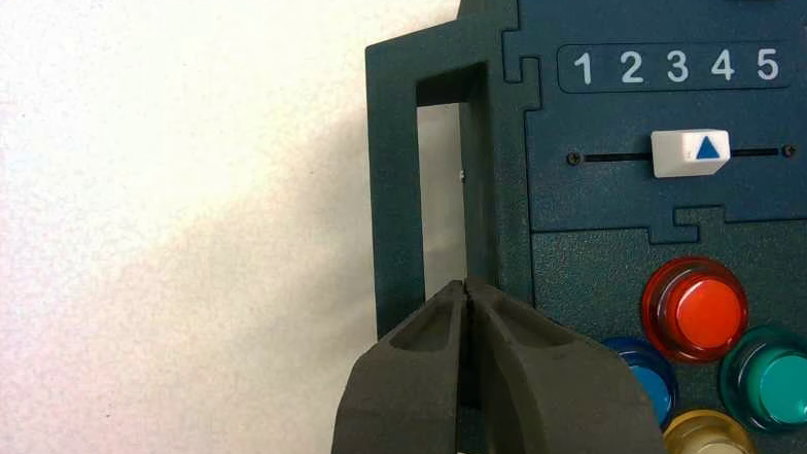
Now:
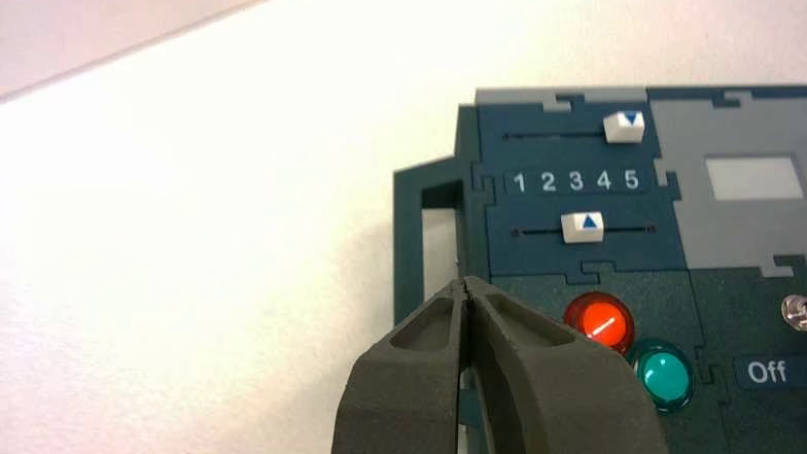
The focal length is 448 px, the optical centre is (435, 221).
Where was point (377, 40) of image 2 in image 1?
out of view
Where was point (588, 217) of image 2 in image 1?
[706, 141]
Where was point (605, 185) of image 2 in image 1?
[724, 75]
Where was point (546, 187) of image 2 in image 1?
[626, 78]
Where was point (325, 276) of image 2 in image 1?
[275, 195]
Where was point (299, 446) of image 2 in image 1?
[260, 413]
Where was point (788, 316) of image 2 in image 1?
out of view
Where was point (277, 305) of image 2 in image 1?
[210, 236]
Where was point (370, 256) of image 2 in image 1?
[337, 166]
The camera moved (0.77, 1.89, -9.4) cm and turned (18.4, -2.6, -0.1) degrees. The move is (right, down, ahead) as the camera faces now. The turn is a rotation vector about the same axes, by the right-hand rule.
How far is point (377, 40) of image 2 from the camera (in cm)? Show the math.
In image 1: out of view, so can't triangulate
Depth by eye ≈ 37.0 cm
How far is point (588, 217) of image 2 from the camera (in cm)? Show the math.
In image 1: (706, 141)
Lens distortion: small
Without the rotation = (706, 141) rotated by (-18.4, 2.6, 0.1) degrees = (733, 286)
Disparity in x = 733 - 588 = 145 px
Pixels from centre = 733 - 435 = 298 px
Depth = (focal length · move right - pixels from centre · move ahead) / disparity = (448 · 0.77 - 298 · (-9.4)) / 145 = (344.96 - (-2801.2)) / 145 = 3146.16 / 145 = 21.7 cm
